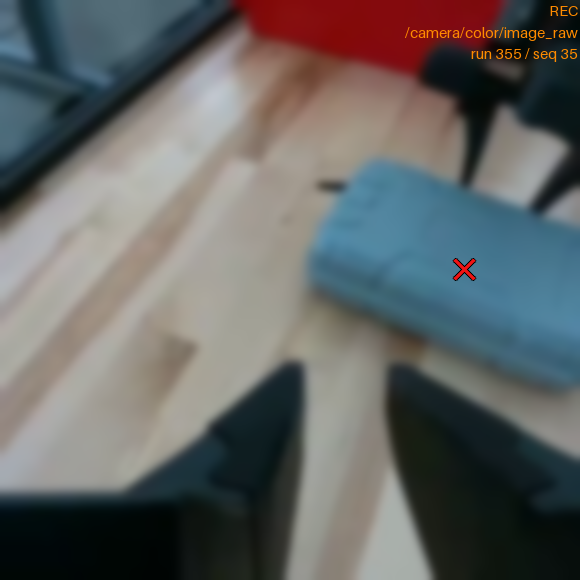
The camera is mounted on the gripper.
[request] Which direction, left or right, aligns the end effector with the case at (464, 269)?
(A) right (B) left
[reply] A
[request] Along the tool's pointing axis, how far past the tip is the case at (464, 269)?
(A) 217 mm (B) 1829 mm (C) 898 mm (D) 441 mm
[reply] A
